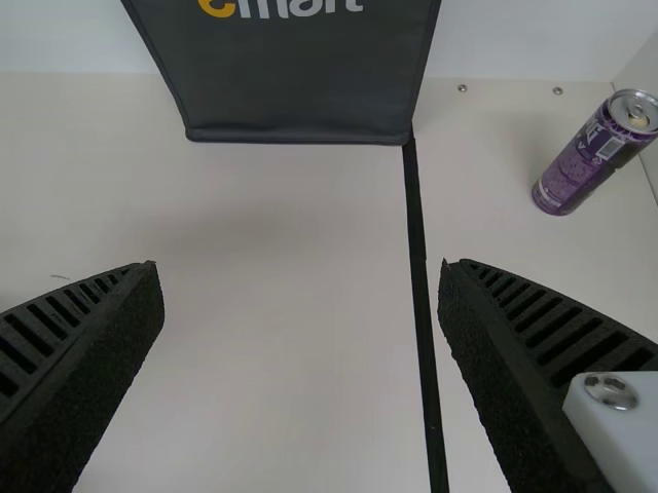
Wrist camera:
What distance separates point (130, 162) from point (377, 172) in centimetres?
31.8
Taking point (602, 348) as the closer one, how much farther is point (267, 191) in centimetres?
42.7
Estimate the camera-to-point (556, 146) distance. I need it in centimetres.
54.2
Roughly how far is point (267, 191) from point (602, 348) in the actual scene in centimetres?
45.4
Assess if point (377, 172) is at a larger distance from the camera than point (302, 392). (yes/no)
yes
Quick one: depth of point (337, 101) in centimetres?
47.3
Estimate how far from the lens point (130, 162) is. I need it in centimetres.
51.5
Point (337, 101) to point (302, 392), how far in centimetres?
32.7
